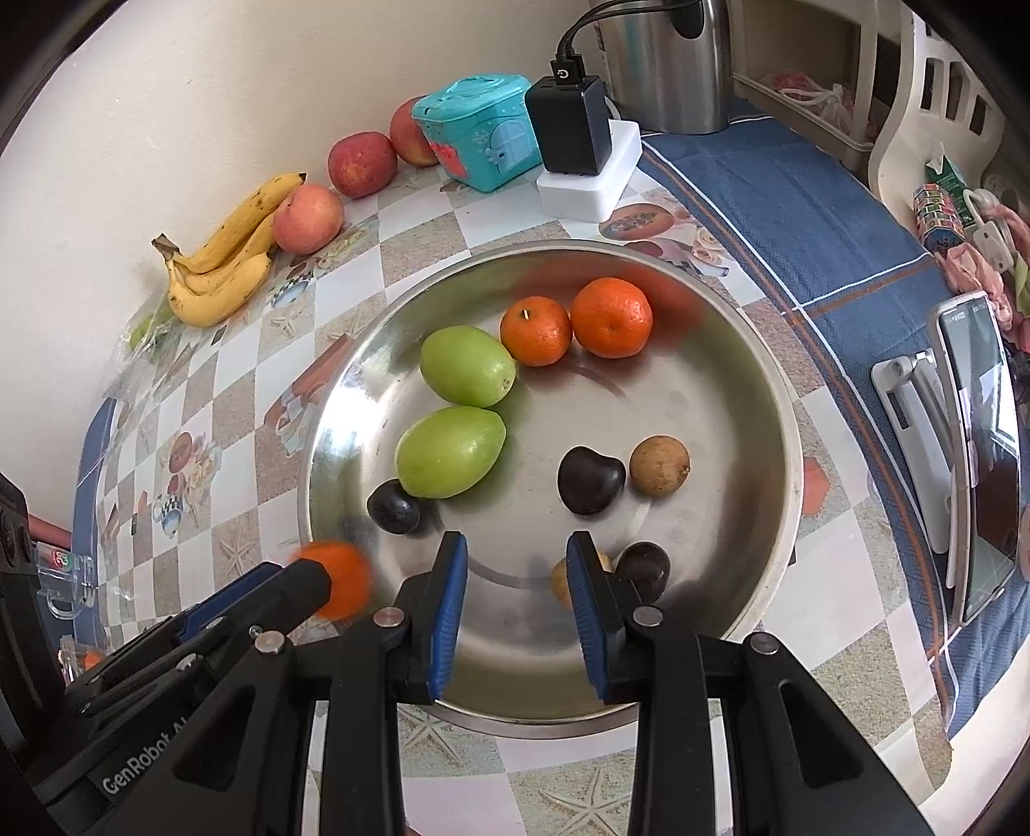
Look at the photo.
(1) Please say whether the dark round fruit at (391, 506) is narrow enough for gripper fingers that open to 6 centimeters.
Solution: Yes
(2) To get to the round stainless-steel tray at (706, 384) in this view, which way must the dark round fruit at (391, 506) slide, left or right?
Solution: right
